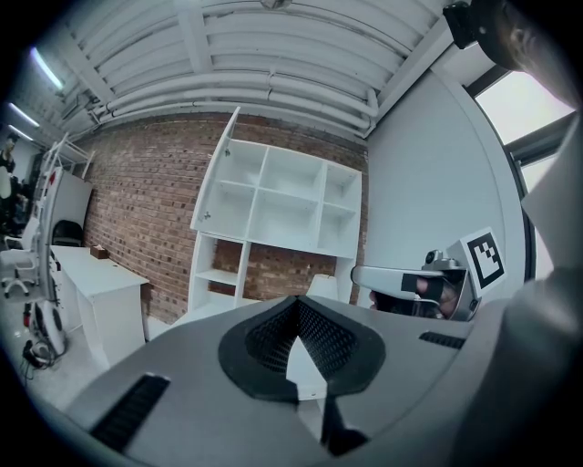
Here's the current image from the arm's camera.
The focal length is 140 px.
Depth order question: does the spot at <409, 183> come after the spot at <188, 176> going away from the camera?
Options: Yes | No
No
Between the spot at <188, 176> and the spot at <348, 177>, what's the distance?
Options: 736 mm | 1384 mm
1384 mm
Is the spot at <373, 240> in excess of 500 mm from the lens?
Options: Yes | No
Yes
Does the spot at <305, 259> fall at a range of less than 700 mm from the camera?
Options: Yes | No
No
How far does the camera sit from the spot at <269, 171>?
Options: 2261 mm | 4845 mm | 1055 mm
1055 mm
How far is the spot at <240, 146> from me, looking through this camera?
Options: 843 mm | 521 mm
843 mm
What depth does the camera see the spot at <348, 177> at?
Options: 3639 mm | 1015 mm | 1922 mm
1015 mm
